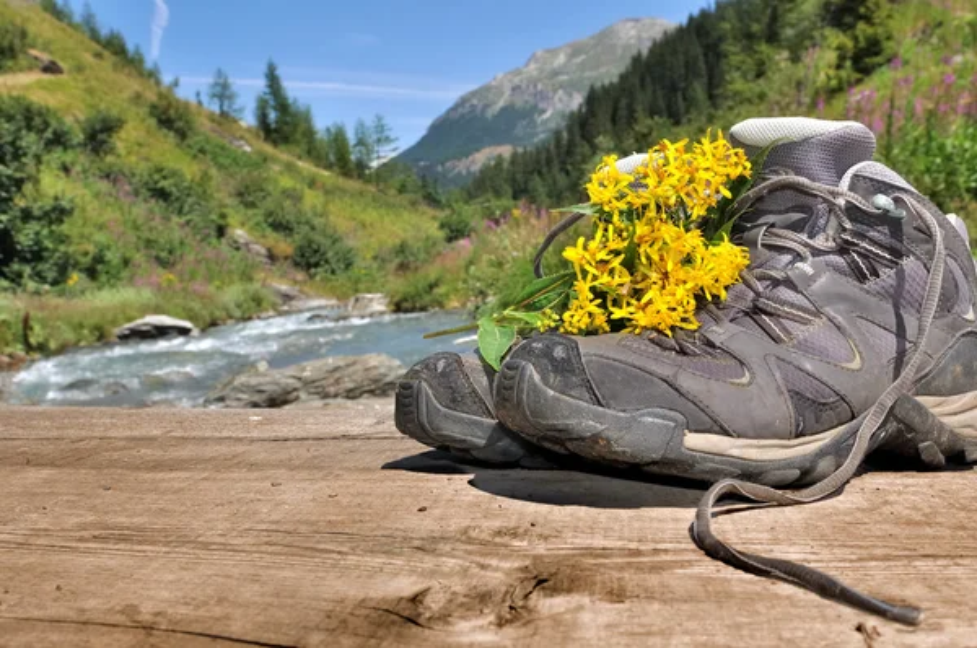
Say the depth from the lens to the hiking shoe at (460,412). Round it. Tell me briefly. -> That's 50 centimetres.
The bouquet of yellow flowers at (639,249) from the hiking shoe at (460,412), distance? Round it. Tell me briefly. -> I'd say 11 centimetres.
